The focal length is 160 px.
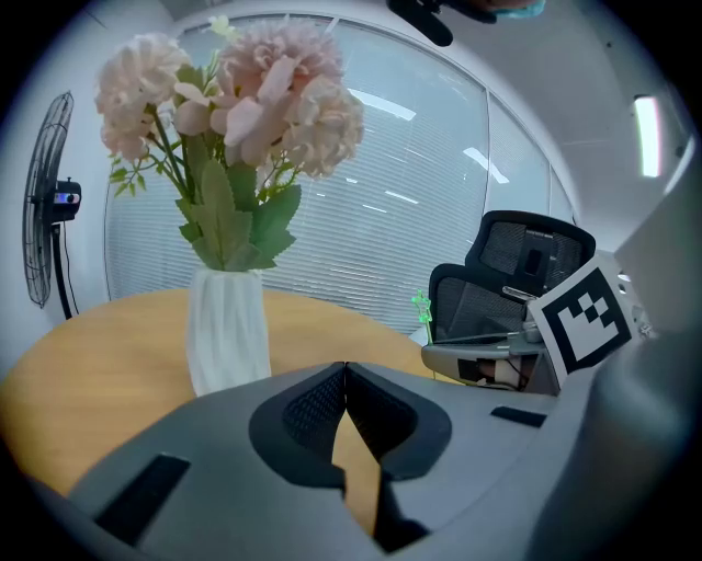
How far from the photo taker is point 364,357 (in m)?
0.39

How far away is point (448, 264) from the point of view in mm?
441

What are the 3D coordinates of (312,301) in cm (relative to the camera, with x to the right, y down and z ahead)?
(-15.6, 8.3, 64.1)

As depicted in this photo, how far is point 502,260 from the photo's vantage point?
0.31m

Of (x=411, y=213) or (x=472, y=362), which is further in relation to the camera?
(x=411, y=213)

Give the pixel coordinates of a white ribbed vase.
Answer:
(229,329)

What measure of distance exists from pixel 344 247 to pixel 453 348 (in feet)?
2.01

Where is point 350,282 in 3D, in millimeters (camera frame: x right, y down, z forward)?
(-5, 6, 735)

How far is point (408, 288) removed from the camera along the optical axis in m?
0.80

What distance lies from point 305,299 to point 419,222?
62.2cm

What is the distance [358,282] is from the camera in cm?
74.2

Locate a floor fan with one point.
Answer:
(45, 208)

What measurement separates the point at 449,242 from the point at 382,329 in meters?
0.60

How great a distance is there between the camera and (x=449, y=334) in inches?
19.47

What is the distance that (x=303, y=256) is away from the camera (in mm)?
669

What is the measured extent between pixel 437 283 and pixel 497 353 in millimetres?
423

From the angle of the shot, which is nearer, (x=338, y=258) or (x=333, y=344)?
(x=333, y=344)

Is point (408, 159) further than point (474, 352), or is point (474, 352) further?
point (408, 159)

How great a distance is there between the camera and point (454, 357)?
12.2cm
